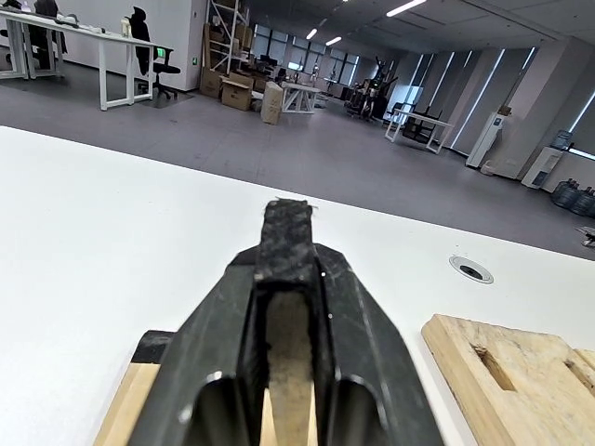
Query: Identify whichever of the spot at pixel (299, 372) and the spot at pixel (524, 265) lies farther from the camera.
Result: The spot at pixel (524, 265) is further.
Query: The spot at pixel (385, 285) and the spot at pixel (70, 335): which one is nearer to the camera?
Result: That's the spot at pixel (70, 335).
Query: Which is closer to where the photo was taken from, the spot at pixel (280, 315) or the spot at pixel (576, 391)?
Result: Going with the spot at pixel (280, 315).
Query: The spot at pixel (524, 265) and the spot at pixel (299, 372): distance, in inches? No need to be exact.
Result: Straight line: 21 in.
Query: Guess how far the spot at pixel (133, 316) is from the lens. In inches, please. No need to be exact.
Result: The spot at pixel (133, 316) sits about 8 in away.
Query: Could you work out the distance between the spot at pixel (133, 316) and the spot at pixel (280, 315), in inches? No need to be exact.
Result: Somewhere around 7 in.
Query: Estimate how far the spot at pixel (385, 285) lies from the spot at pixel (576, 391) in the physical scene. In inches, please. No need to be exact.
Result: Just about 6 in.
